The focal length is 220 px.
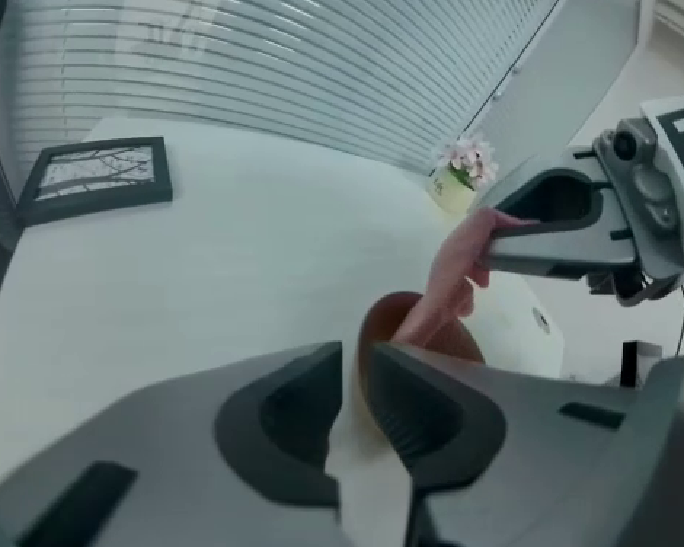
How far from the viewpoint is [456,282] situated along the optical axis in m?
0.116

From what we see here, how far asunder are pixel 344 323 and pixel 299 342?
4.4cm

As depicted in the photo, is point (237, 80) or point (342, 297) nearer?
point (342, 297)

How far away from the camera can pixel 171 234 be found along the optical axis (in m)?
0.159

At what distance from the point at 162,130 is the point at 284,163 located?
0.186 metres

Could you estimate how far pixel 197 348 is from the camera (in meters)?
0.129

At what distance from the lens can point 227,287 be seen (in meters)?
0.162

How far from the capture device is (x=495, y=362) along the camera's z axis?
0.240m

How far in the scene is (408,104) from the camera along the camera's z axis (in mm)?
388

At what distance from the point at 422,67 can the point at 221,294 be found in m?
0.532

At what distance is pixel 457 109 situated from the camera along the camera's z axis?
436 millimetres

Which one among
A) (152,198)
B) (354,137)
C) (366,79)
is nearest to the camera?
(152,198)

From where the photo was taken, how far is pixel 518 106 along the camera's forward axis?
0.399 m

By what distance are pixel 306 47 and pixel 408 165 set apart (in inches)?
16.11

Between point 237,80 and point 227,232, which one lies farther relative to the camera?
point 237,80

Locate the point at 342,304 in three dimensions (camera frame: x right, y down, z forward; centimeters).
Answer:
(0.1, 2.9, 20.2)

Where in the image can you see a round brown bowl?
[386, 314]

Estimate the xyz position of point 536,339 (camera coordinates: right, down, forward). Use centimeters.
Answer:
(34.9, 13.5, 31.8)
